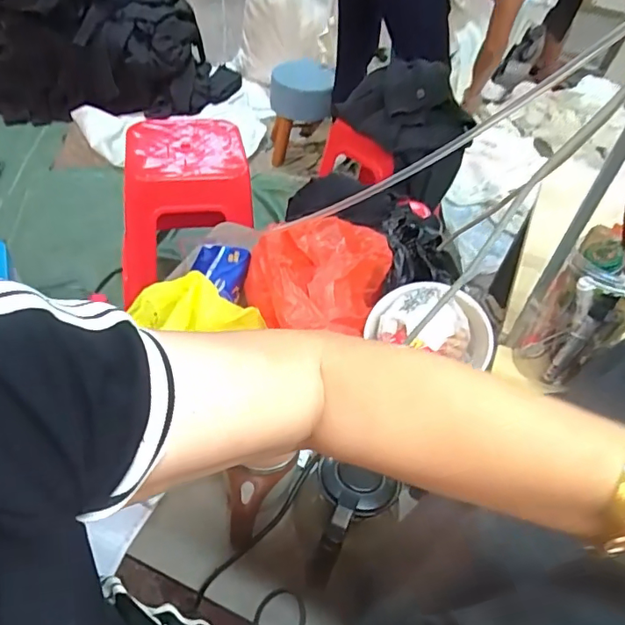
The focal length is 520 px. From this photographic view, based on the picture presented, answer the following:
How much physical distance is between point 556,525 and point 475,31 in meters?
2.48

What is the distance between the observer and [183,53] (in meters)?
2.44

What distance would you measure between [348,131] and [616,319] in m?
1.11

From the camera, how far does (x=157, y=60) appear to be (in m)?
2.37

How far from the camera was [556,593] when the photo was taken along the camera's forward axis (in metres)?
0.30

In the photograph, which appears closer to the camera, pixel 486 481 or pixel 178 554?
pixel 486 481

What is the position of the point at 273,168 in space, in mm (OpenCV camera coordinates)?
(-180, -613, 2296)

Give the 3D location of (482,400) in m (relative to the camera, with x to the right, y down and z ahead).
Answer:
(0.084, 0.045, 0.268)

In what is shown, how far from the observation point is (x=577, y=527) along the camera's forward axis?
0.850 ft

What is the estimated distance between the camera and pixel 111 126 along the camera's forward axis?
241.3cm

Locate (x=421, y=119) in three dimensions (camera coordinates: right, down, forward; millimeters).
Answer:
(283, -509, 1478)

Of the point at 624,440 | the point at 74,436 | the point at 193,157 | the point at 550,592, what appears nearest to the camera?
the point at 74,436

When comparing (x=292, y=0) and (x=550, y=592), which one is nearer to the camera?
(x=550, y=592)

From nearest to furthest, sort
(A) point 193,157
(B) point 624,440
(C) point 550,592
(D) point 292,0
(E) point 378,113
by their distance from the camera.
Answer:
(B) point 624,440
(C) point 550,592
(A) point 193,157
(E) point 378,113
(D) point 292,0

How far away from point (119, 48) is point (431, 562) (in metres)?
2.47

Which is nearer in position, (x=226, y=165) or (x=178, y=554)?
(x=178, y=554)

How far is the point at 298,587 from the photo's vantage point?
1.858ft

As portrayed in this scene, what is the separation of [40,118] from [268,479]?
2511mm

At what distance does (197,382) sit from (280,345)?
7.0cm

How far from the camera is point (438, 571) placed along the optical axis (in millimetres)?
398

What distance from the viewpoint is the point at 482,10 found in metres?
2.27

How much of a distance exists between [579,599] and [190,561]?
1.380 feet

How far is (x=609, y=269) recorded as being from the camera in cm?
51.8
